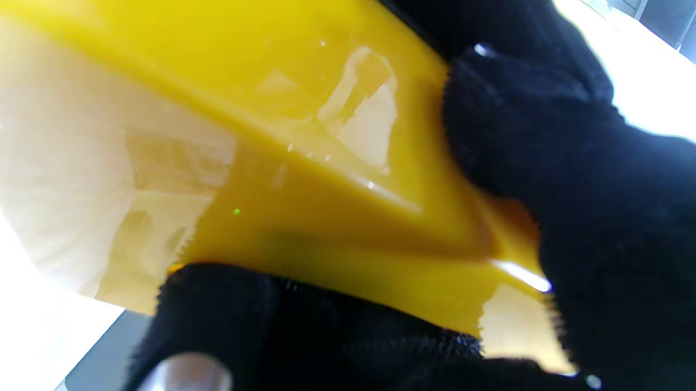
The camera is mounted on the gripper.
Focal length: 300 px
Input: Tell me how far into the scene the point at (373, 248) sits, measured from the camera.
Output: 2.7 inches
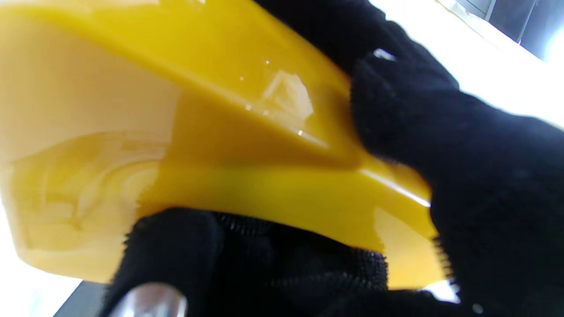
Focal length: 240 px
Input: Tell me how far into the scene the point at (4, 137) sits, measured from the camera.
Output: 2.7 inches
